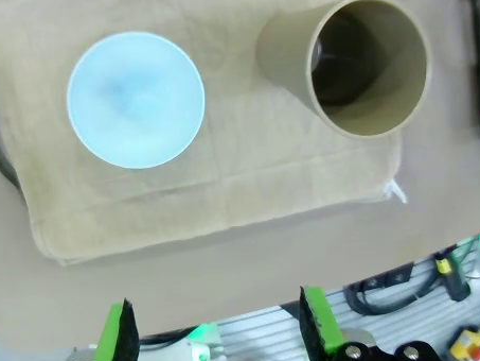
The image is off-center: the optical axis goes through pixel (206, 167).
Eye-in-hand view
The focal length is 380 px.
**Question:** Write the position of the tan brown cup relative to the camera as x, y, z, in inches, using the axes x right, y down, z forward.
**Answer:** (4.9, -1.6, 9.6)

